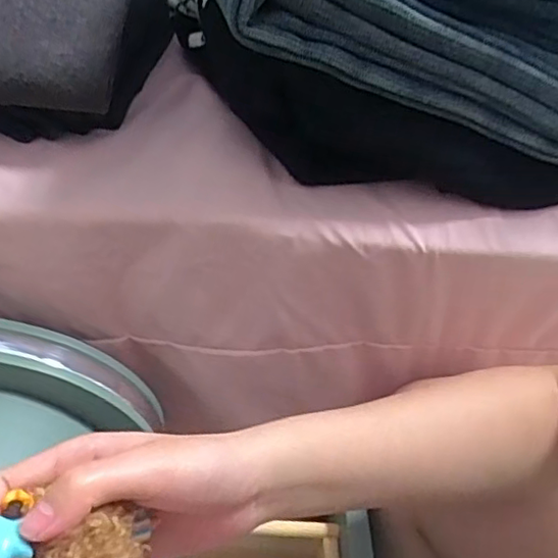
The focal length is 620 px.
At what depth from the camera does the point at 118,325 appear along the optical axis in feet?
1.414

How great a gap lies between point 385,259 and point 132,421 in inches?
7.80

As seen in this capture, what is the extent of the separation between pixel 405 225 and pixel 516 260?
3.05 inches

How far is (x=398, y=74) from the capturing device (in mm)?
356

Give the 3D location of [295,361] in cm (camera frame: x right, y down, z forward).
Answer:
(1.1, 6.1, 45.4)

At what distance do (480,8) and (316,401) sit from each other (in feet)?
0.948

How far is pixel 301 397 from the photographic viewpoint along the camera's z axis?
1.569 ft

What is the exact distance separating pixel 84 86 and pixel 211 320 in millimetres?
171

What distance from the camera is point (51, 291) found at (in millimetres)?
407

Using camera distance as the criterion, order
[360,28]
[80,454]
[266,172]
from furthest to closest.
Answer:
[266,172]
[360,28]
[80,454]

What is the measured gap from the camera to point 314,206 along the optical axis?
15.78 inches

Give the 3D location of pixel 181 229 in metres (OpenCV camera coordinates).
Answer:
(-0.062, -0.031, 0.383)

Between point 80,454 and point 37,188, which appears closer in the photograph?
point 80,454

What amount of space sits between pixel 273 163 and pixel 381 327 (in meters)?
0.141

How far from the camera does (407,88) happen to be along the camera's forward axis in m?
0.362

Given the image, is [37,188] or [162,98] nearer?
[37,188]

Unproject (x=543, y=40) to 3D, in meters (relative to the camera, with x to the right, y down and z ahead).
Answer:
(0.150, -0.136, 0.370)

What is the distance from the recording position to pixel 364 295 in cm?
42.7

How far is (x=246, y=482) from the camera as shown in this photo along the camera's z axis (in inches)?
10.63

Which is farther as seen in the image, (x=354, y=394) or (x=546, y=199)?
(x=354, y=394)

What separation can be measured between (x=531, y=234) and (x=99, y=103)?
28.9 cm

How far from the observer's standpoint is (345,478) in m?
0.305

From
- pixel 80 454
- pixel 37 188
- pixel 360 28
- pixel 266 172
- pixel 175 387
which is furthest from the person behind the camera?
pixel 175 387
